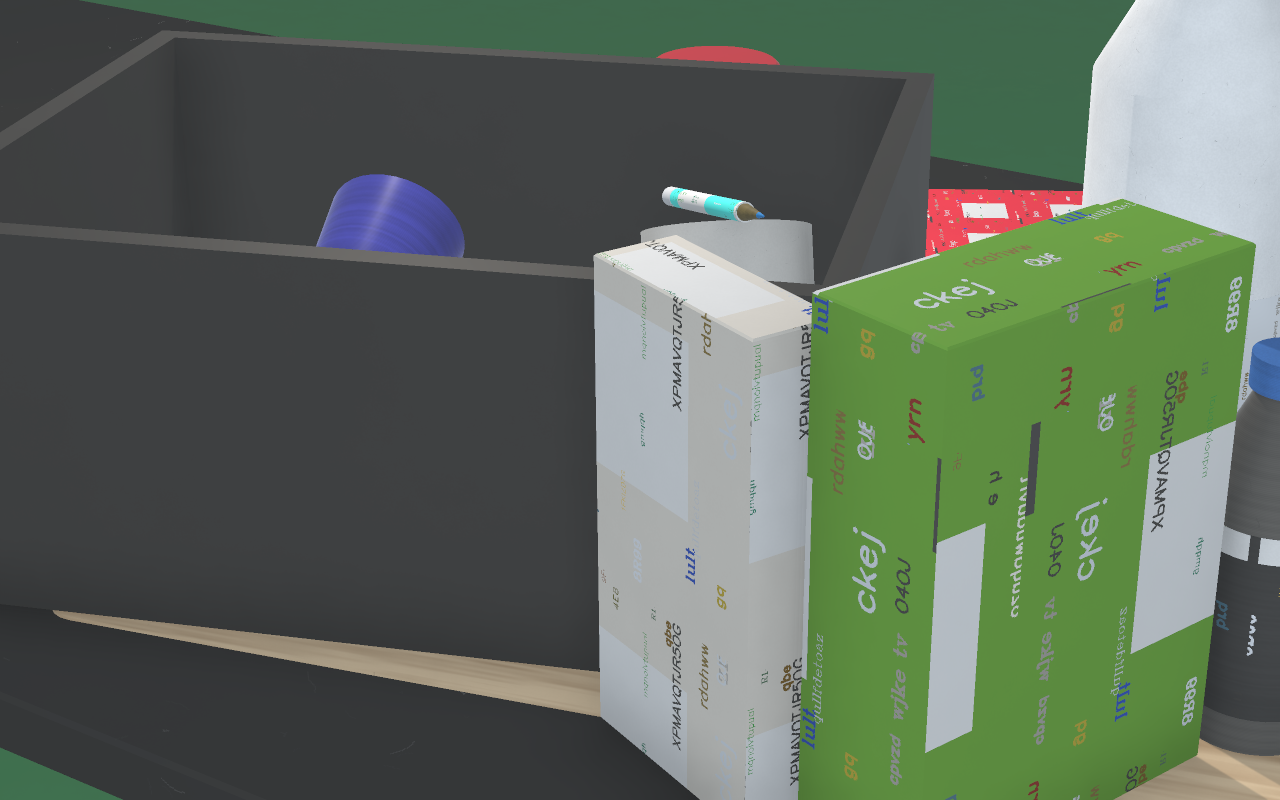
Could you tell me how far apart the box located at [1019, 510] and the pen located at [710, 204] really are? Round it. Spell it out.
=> Thirty-five centimetres
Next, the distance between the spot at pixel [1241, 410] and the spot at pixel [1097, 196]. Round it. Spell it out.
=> Ten centimetres
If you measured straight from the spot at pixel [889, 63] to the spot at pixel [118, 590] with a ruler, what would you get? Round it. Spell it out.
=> Three hundred fifty centimetres
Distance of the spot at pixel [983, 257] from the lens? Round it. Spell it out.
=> Seventy-five centimetres
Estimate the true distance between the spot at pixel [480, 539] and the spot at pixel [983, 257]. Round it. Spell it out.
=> Twenty-five centimetres
